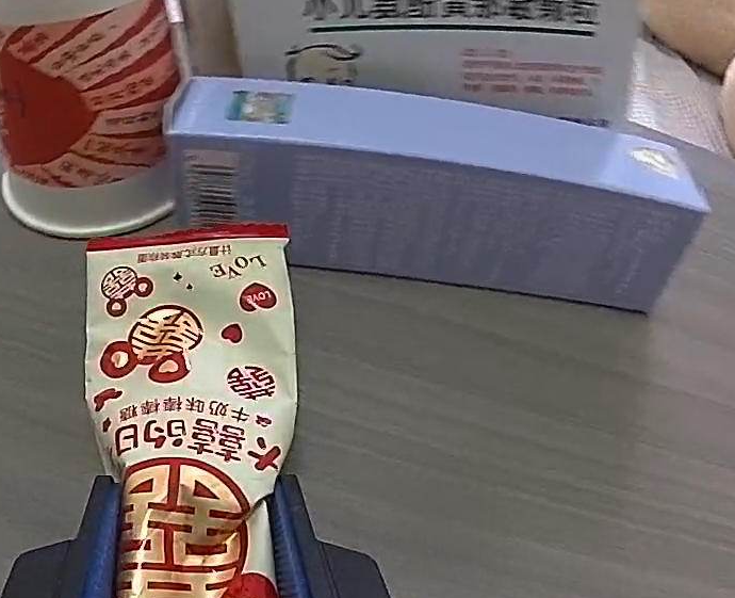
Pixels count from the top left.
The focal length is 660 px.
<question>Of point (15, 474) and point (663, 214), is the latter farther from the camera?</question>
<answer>Yes</answer>
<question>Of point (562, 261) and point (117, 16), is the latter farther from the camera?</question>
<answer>No</answer>
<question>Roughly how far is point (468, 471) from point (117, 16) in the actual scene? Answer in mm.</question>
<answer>145mm</answer>
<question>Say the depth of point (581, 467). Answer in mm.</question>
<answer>161mm</answer>
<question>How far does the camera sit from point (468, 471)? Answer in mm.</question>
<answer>155mm</answer>
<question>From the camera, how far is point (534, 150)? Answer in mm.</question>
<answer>173mm</answer>
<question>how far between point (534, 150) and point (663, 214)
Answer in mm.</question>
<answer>42mm</answer>
